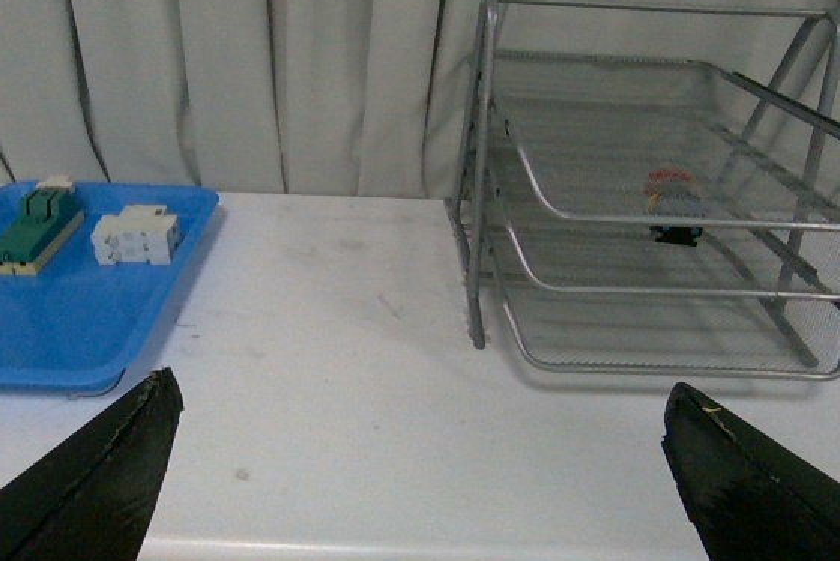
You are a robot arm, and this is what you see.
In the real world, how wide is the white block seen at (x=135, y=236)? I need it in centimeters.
8.5cm
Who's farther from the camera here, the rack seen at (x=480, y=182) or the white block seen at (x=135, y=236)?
the white block
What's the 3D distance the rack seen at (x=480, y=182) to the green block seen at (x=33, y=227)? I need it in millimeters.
445mm
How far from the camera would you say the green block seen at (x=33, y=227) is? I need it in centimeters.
60.6cm
